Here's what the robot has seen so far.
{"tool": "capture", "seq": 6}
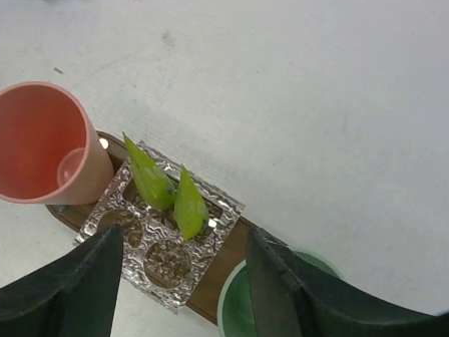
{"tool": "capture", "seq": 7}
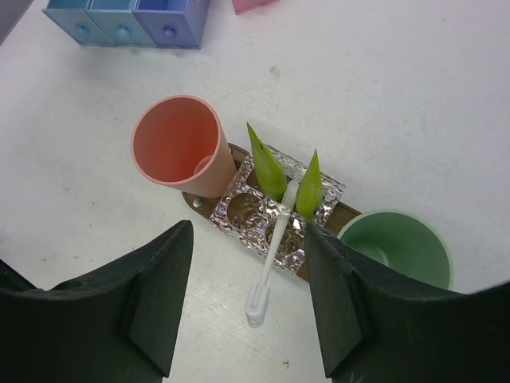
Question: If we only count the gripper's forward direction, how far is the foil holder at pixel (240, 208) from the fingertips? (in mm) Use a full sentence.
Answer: The axial distance from the jaws to the foil holder at pixel (240, 208) is 105 millimetres.

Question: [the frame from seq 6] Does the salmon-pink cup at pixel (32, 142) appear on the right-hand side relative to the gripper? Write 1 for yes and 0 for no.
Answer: 0

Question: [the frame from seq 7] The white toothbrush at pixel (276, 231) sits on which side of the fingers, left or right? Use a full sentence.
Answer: Compared with the jaws, the white toothbrush at pixel (276, 231) is off to the right.

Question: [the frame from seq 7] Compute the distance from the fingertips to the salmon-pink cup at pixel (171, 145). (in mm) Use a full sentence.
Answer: Measured from the fingertips, the salmon-pink cup at pixel (171, 145) is 228 millimetres away.

